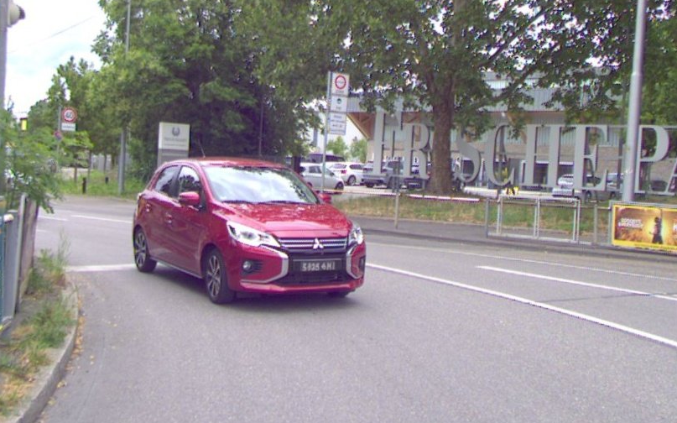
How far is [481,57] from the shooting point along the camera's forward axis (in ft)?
102

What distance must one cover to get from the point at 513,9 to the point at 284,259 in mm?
19577

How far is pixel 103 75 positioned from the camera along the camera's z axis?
1388 inches

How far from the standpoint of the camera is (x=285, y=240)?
8201 mm

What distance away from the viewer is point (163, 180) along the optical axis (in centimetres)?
1048

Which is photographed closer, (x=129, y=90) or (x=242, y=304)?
(x=242, y=304)

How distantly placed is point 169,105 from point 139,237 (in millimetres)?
29040

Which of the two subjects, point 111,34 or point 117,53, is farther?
point 111,34

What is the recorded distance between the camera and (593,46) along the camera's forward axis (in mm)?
28709

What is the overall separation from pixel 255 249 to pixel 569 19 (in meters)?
23.5

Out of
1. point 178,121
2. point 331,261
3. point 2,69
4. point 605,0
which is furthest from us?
point 178,121

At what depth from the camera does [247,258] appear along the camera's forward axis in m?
7.95

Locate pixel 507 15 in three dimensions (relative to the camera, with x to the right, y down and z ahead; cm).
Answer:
(535, -611, 2754)

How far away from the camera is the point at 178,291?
9.03 metres

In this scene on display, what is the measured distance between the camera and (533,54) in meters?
27.1

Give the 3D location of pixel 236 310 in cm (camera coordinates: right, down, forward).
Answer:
(-102, 93, 813)

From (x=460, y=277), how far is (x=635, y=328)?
321cm

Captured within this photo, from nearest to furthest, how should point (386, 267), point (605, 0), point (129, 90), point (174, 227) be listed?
point (174, 227) → point (386, 267) → point (605, 0) → point (129, 90)

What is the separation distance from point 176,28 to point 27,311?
29258 millimetres

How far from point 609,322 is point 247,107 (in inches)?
1490

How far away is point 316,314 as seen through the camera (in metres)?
8.01

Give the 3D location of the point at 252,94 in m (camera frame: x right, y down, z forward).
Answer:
(-4.69, -6.12, 44.79)

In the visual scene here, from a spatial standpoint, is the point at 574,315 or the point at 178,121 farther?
the point at 178,121
